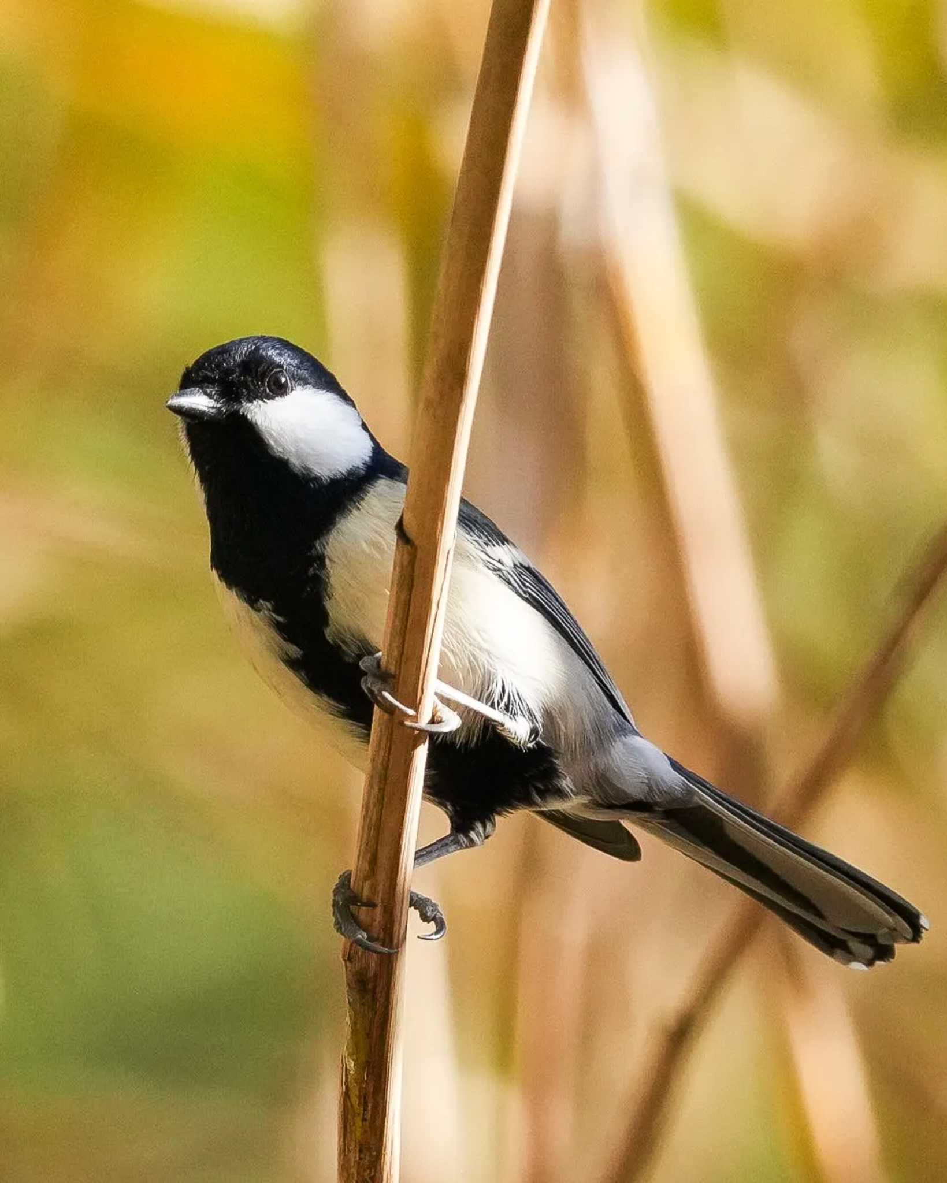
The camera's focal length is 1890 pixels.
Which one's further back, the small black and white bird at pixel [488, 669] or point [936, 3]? point [936, 3]
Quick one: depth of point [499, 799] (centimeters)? approximately 28.9 centimeters
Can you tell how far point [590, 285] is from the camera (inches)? approximately 13.4 inches
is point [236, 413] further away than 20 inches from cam no
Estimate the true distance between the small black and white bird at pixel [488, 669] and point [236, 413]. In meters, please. approximately 0.052 meters
